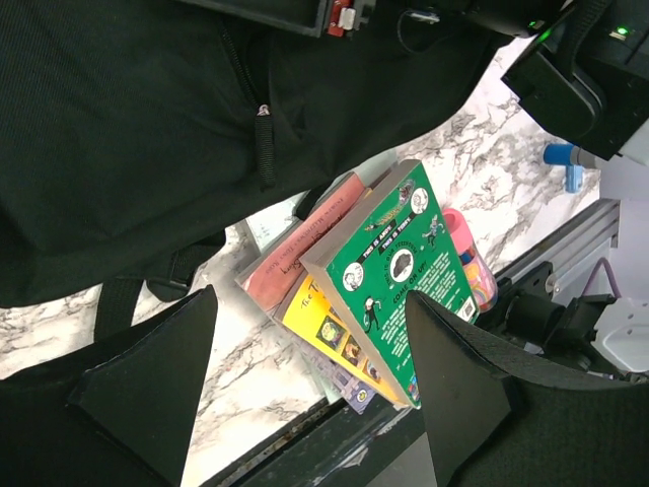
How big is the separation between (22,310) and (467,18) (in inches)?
12.39

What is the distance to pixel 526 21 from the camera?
0.219m

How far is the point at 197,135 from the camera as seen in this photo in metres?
0.230

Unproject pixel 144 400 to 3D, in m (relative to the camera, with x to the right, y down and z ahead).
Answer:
(-0.042, 0.035, 0.090)

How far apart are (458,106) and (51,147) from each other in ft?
0.858

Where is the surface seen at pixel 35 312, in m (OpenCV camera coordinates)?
(-0.180, 0.040, 0.243)

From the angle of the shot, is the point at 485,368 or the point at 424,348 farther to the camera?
the point at 424,348

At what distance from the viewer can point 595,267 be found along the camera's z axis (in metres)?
0.679

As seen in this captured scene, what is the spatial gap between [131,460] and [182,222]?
0.548 feet

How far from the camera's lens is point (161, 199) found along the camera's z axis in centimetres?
22.4

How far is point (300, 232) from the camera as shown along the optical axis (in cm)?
30.3

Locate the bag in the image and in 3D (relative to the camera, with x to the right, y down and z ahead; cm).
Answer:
(143,123), at (-10.1, -6.9, 21.6)

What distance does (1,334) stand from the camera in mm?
235

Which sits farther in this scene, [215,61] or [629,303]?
[629,303]

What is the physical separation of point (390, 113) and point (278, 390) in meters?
0.256

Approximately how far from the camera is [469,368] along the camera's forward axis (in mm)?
84

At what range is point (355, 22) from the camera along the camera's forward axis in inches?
7.78

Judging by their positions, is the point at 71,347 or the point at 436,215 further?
the point at 436,215
